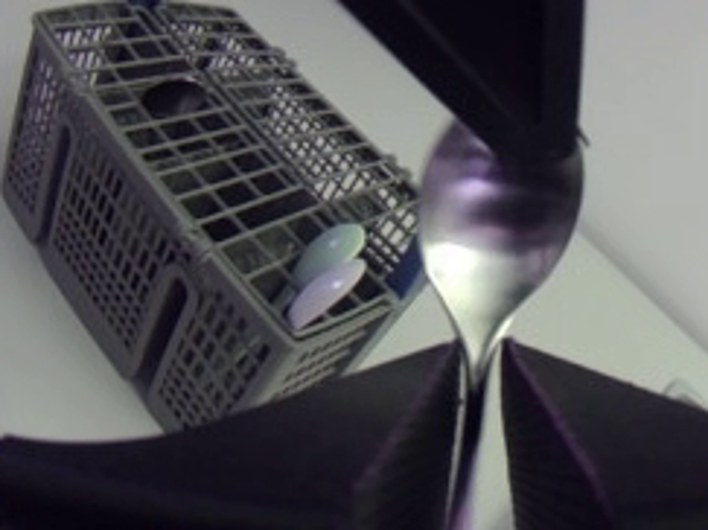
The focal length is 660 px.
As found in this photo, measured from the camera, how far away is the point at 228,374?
0.893 ft

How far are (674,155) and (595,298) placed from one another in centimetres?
17.6

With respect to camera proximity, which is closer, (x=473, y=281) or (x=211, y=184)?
(x=473, y=281)

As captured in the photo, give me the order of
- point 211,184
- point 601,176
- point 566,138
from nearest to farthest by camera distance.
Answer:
point 566,138 → point 211,184 → point 601,176

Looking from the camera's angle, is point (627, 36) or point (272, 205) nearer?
point (272, 205)

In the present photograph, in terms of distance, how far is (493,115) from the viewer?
9.2 cm

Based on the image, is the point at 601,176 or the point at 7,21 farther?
the point at 601,176

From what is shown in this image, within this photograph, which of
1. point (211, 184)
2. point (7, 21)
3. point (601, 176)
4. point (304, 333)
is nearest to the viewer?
point (304, 333)

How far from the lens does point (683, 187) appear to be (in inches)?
24.94

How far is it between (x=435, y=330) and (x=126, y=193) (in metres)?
0.264

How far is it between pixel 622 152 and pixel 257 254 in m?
0.528

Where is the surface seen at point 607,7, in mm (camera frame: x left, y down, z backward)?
(-262, -272, -625)

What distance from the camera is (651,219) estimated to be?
2.182 ft

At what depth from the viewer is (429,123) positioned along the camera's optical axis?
27.99 inches

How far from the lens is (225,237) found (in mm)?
271

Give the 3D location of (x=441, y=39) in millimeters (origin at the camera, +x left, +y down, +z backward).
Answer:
(-11, -29, -82)

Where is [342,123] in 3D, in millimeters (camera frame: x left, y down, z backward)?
(7, -78, -366)

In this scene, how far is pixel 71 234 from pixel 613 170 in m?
0.563

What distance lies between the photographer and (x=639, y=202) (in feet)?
2.189

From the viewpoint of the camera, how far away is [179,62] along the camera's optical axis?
323 mm

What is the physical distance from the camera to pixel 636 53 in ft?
2.040

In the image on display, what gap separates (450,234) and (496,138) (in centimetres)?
1.9

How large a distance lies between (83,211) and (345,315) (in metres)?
0.143
